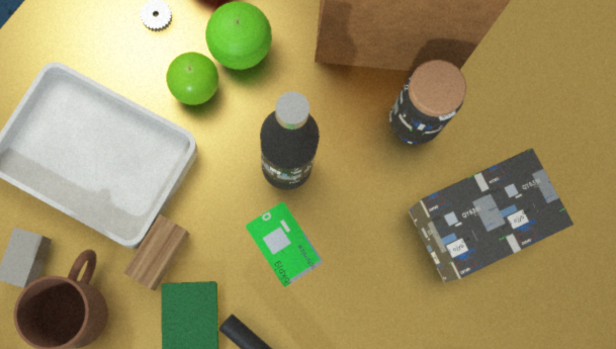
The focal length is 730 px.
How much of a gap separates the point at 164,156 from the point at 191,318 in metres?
0.195

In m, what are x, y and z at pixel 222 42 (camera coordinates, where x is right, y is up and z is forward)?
(-0.098, 0.150, 0.836)

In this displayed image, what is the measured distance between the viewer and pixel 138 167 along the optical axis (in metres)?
0.862

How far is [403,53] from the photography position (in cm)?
85.4

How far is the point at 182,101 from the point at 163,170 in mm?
84

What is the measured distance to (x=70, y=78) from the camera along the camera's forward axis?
2.890 feet

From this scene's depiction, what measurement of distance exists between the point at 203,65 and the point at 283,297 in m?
0.283

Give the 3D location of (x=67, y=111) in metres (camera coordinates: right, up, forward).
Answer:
(-0.289, 0.075, 0.872)

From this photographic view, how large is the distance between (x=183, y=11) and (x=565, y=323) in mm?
589

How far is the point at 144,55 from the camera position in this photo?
0.895m

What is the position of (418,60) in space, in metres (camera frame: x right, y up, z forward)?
(0.130, 0.135, 0.872)

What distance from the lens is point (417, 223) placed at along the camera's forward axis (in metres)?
0.855

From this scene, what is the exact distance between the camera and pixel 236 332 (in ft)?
2.495

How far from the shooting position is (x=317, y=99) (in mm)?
894

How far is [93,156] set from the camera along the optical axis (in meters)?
0.862

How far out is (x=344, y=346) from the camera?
2.738 ft
